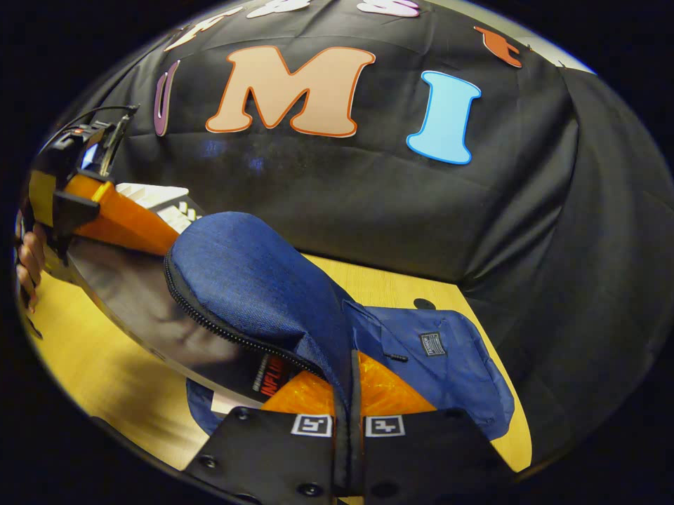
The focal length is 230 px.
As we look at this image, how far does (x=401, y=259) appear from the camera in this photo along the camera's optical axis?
56.9cm

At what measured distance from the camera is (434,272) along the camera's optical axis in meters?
0.574

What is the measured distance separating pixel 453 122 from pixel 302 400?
1.980 feet

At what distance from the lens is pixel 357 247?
57.0cm

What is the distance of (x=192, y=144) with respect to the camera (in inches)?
18.71

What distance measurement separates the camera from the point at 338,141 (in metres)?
0.459

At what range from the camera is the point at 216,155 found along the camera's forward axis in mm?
494

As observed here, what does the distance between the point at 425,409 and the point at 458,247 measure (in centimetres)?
55.0

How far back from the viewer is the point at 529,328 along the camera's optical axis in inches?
21.12

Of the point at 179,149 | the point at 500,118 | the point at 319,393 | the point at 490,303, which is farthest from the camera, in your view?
the point at 490,303

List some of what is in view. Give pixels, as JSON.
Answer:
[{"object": "schoolbag", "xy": [267, 294]}]

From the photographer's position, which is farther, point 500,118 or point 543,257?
point 543,257

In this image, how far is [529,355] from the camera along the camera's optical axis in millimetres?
502

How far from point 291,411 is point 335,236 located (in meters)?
0.507

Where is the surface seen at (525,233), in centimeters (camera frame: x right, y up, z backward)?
(54.7, 6.8, -48.7)

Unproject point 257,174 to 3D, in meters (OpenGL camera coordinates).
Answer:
(-0.205, 0.225, -0.517)

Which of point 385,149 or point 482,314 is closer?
point 385,149

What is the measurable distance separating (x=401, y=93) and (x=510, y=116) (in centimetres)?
31.0
